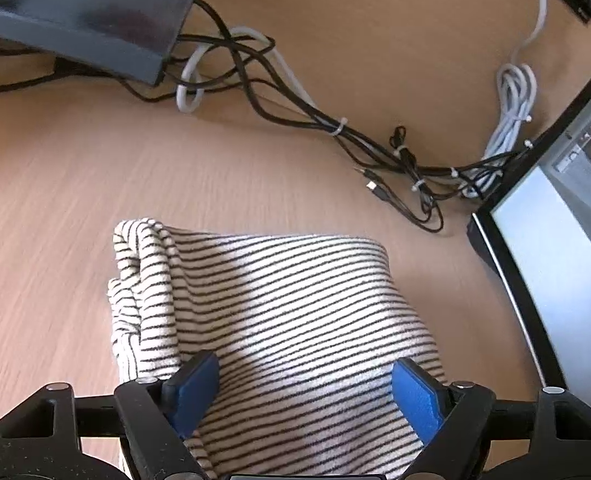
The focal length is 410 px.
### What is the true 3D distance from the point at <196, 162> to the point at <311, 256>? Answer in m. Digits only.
0.165

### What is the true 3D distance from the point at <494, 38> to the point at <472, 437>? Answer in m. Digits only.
0.439

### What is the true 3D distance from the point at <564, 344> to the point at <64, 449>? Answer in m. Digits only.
0.394

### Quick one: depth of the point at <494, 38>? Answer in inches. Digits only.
14.6

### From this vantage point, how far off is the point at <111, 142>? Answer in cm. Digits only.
27.4

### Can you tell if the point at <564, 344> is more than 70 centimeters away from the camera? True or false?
False.

